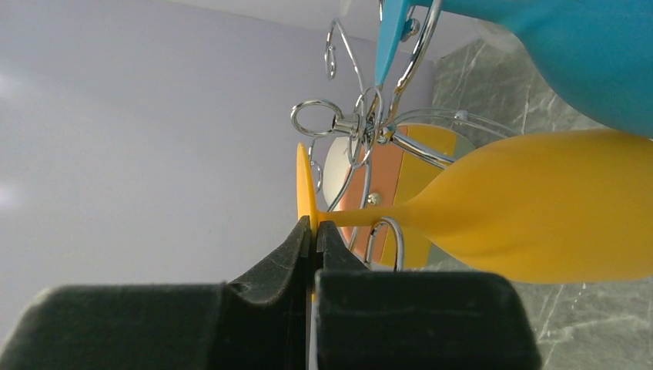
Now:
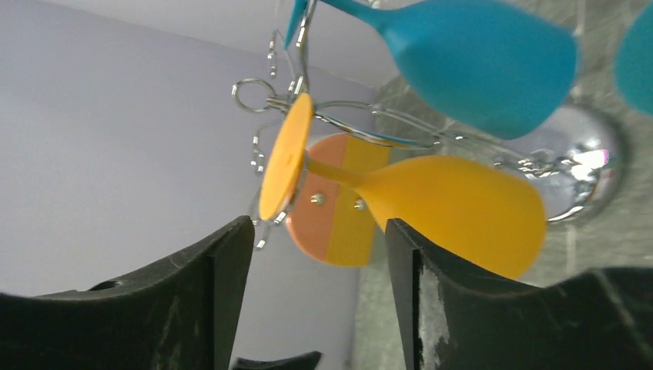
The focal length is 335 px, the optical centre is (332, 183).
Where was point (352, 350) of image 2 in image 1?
hidden
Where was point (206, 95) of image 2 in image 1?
[250, 77]
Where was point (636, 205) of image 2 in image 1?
out of view
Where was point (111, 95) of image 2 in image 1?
[154, 81]
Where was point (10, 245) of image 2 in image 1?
[73, 233]
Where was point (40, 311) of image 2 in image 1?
on the gripper
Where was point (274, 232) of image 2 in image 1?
hidden
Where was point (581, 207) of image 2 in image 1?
out of view
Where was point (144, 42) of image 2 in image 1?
[184, 21]
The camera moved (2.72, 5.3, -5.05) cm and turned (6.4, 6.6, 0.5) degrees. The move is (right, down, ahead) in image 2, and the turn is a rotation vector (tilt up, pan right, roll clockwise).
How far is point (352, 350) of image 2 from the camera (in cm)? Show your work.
Same point in image 1: hidden, so can't triangulate
Depth ≈ 81.1 cm
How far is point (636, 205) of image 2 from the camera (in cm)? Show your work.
Same point in image 1: out of view, so can't triangulate
Depth ≈ 31.3 cm
